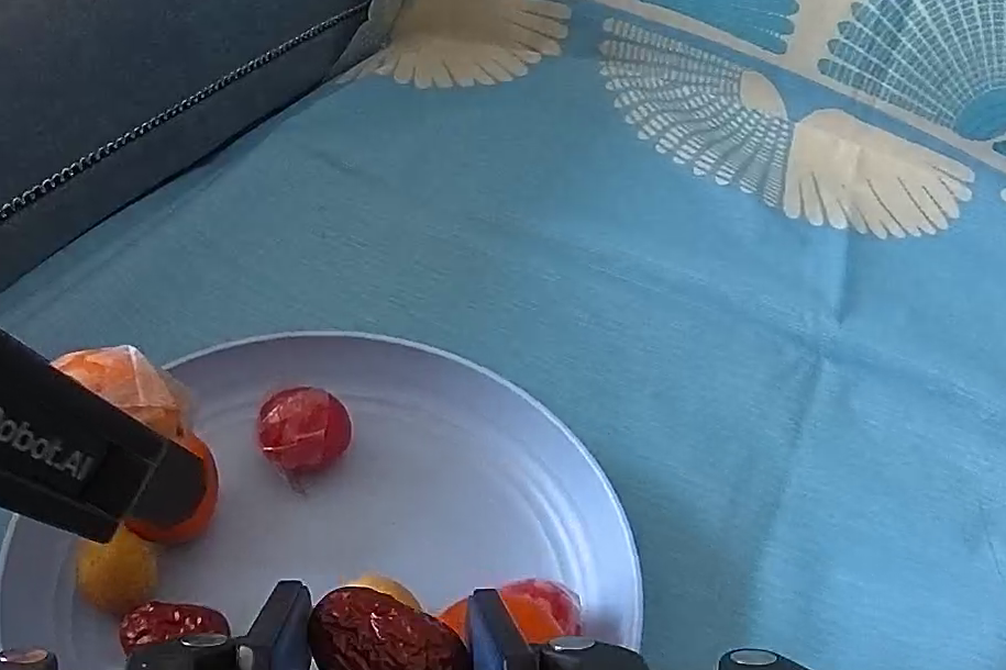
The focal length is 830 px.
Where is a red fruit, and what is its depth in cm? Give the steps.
Pixel: (301, 423)
Opposite edges: (258, 436), (350, 423)
Apparent size = sqrt((350 - 258)^2 + (436 - 423)^2) = 93 px
Actual size ≈ 3.1 cm
Distance from the camera = focal length * actual size / apparent size = 830 * 3.1 / 93 = 27.7 cm
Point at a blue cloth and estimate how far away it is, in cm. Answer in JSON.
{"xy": [882, 462], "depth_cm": 28.9}
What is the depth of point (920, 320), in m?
0.342
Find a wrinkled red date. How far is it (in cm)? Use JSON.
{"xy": [382, 650], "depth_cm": 12.5}
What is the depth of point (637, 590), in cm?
22.7
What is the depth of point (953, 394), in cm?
31.1
